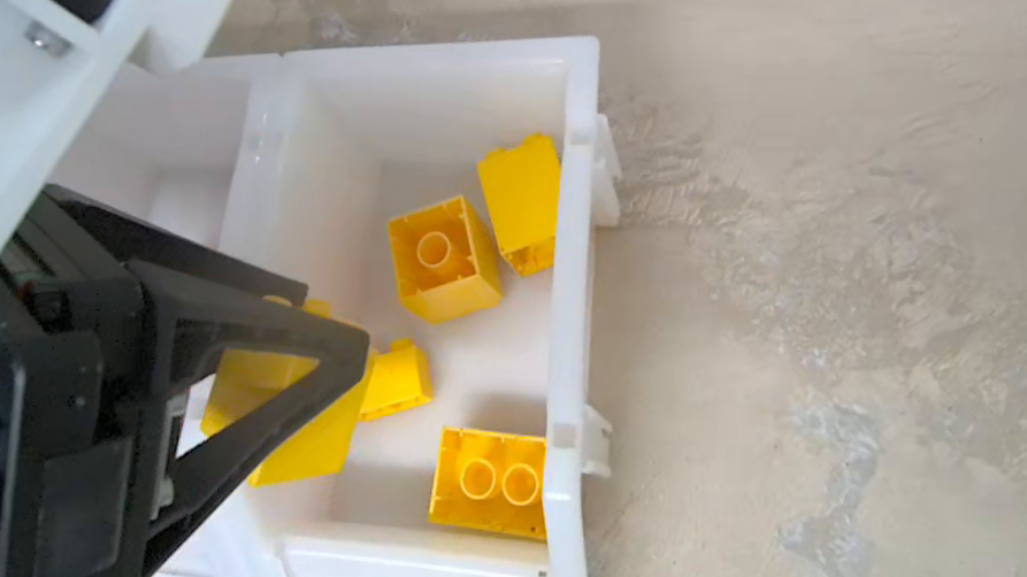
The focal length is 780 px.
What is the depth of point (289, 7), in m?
0.405
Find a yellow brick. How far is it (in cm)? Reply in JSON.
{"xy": [518, 175], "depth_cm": 30.4}
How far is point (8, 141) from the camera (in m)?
0.147
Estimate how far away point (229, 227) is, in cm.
27.6
